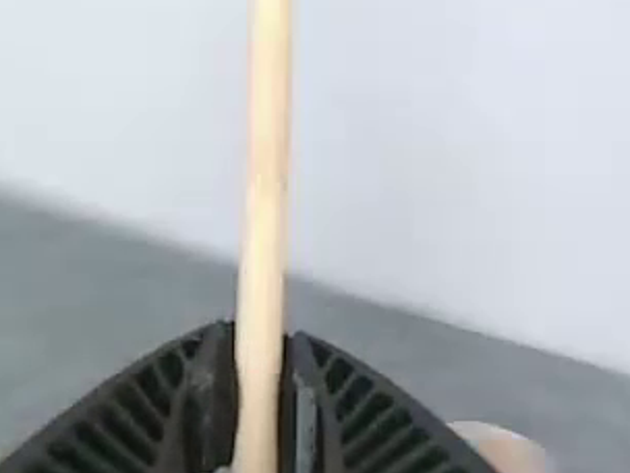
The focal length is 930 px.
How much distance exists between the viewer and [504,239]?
61.1 cm

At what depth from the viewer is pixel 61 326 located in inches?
20.46

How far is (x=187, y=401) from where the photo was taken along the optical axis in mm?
115

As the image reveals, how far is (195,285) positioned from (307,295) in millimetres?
75

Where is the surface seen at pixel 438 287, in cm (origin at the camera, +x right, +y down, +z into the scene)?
(8.5, 3.5, 64.3)

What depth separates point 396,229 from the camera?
0.613m

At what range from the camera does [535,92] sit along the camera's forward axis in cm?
53.8

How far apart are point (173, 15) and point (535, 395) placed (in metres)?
0.332

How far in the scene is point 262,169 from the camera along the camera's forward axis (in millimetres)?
134

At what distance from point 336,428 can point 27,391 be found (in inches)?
15.85

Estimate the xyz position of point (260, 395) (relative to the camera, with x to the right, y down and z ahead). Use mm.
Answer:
(-7, 22, 129)

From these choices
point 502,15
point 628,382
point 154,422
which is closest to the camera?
point 154,422

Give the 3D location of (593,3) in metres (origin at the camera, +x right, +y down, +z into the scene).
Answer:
(0.151, -0.126, 0.498)

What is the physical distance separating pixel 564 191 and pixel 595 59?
0.095 meters

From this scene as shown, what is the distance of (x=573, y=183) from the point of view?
0.577m

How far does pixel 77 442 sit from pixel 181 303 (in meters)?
0.466

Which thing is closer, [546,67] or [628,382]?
[546,67]

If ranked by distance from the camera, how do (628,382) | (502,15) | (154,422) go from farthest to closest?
(628,382), (502,15), (154,422)

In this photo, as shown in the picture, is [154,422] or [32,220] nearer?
[154,422]

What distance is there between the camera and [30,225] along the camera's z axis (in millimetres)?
569

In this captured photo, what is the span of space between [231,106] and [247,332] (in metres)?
0.448

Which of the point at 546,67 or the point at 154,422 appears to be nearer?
the point at 154,422

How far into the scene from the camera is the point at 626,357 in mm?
671
